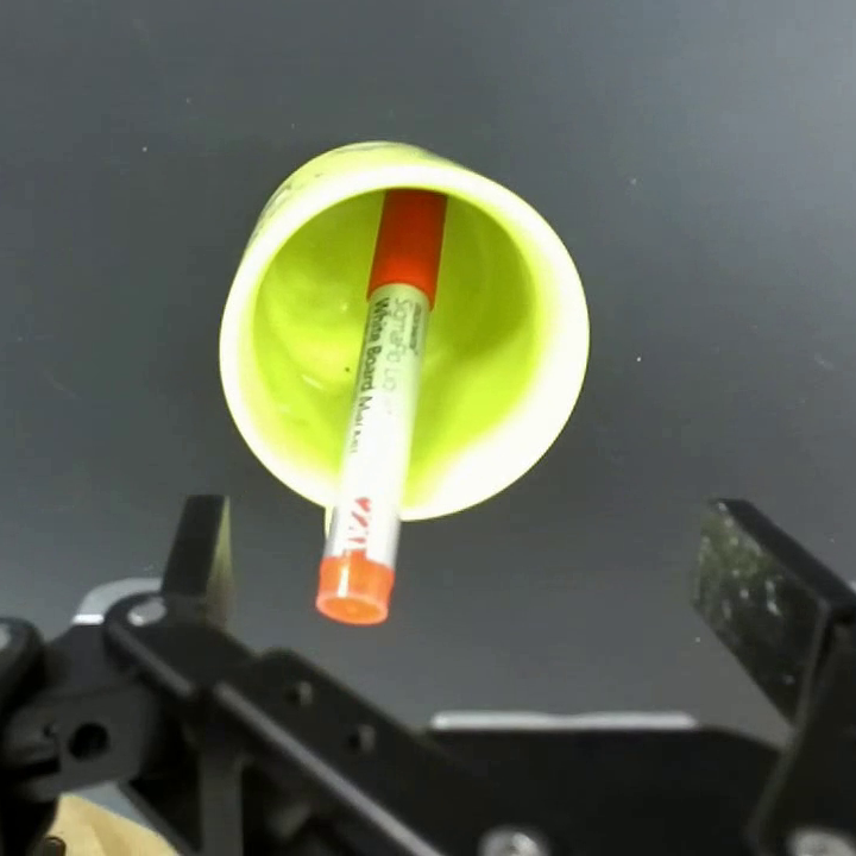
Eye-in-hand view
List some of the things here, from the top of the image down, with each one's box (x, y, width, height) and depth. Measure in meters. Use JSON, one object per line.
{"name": "yellow cup", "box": [219, 141, 369, 379], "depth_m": 0.242}
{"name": "red whiteboard marker", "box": [316, 189, 131, 435], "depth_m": 0.193}

